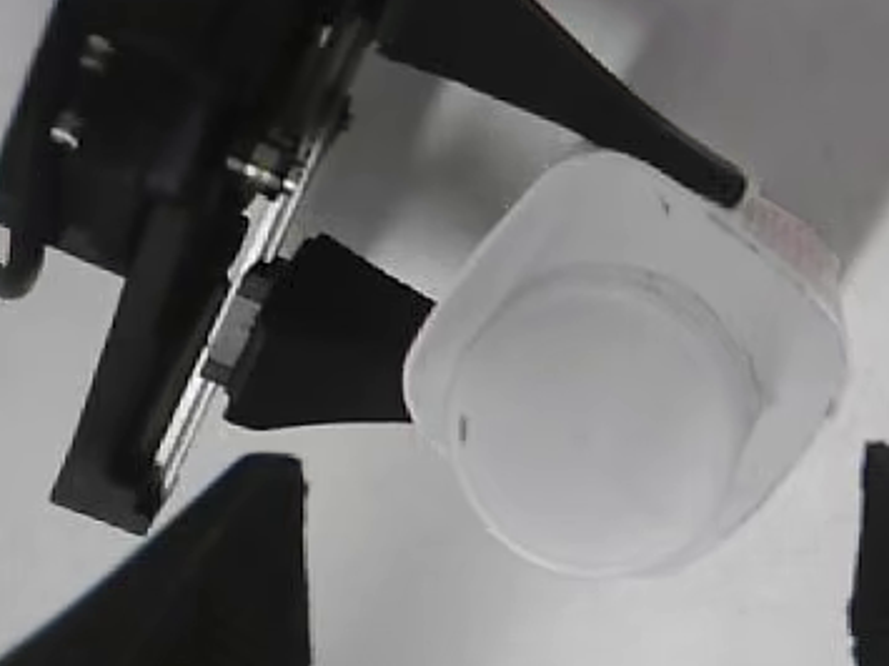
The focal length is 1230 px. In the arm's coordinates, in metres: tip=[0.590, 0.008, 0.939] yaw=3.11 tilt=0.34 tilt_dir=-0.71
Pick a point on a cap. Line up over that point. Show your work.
Cap: pixel (594, 426)
Going straight down, the gripper lands at: (648, 434)
Error right in the picture ≈ -0.006 m
Error up in the picture ≈ 0.001 m
Picture right, in the arm's axes = (cos(yaw), sin(yaw)) = (cos(3.11), sin(3.11)) = (-1.000, 0.032)
Picture up, in the arm's axes = (-sin(yaw), cos(yaw)) = (-0.032, -1.000)
Move = error right × picture right + error up × picture up = -0.006 × (-1.000, 0.032) + 0.001 × (-0.032, -1.000) = (0.006, -0.001) m
Target = tip + move = (0.590, 0.008) + (0.006, -0.001) = (0.596, 0.007) m
Length of the move = √(0.006² + (-0.001)²) = 0.006 m
Lined up to begin with (within 0.02 m)? 0.006 < 0.02, so yes
